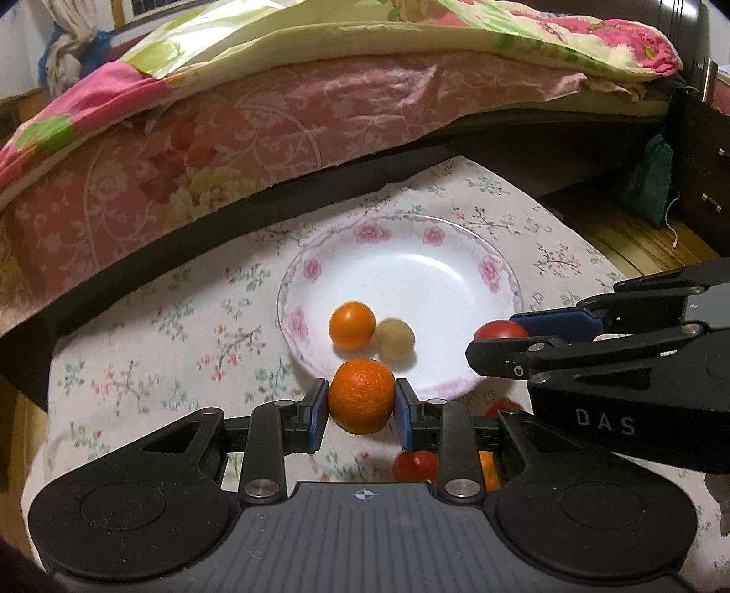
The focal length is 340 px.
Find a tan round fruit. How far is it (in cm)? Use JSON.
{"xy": [395, 339], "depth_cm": 22.4}
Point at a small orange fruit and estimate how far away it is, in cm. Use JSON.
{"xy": [352, 325], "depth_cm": 22.7}
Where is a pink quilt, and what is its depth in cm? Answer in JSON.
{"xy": [274, 119], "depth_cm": 28.1}
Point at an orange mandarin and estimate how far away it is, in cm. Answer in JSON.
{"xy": [362, 395], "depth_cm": 13.8}
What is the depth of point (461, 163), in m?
0.396
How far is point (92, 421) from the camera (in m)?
0.210
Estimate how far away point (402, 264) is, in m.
0.295
